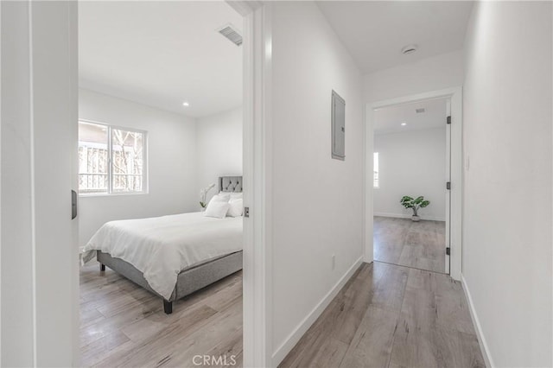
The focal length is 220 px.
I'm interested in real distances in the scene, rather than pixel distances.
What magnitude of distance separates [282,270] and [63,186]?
3.87 feet

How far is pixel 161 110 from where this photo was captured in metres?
4.52

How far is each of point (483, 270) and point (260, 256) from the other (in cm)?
149

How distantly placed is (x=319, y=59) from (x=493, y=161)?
141 centimetres

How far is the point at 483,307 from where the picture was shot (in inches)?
58.1

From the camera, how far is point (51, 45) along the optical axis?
1.56 ft

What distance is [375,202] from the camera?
23.7ft

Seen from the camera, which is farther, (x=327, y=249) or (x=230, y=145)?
(x=230, y=145)

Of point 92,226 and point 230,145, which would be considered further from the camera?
point 230,145

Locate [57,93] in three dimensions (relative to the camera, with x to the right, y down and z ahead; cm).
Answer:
(-48, -20, 49)

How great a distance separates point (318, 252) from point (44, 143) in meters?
1.75

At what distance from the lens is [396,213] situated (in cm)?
684

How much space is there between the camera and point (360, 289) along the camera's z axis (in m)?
2.27

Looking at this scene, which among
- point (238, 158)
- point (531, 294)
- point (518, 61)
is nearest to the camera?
point (531, 294)

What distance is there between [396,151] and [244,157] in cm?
679

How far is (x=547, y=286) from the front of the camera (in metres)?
0.70

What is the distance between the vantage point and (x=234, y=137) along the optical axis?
4.62 metres

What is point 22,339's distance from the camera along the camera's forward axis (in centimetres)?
44

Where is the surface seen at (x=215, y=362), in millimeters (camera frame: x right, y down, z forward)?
(-383, 1122, 1410)

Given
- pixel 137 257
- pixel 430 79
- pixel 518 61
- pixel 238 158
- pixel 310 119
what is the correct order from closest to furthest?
pixel 518 61 < pixel 310 119 < pixel 137 257 < pixel 430 79 < pixel 238 158

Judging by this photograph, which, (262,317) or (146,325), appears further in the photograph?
(146,325)

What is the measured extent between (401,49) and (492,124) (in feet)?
5.21

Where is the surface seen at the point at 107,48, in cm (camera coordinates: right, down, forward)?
(-184, -148, 245)
